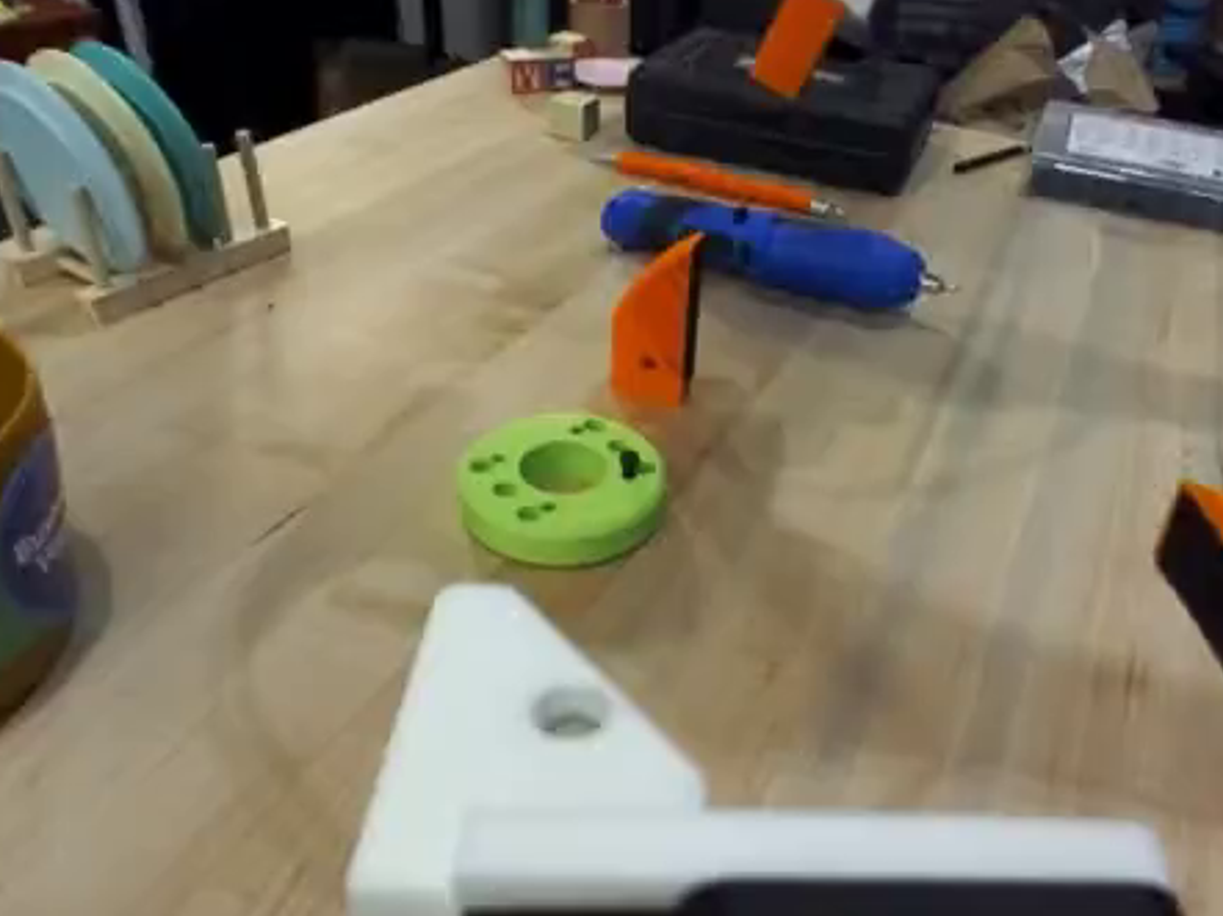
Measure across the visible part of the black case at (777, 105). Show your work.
True size ~ 23.4 cm
Edge pixels: (630, 76), (926, 136)
Size in the image = sqrt((926 - 630)**2 + (136 - 76)**2) = 302 px
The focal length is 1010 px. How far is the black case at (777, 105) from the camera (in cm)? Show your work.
Depth = focal length * true size / size in the image = 1010 * 23.4 / 302 = 78.3 cm
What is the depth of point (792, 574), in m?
0.42
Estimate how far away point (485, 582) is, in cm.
40.1
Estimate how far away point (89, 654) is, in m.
0.35
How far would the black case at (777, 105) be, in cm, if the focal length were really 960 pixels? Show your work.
Depth = focal length * true size / size in the image = 960 * 23.4 / 302 = 74.4 cm
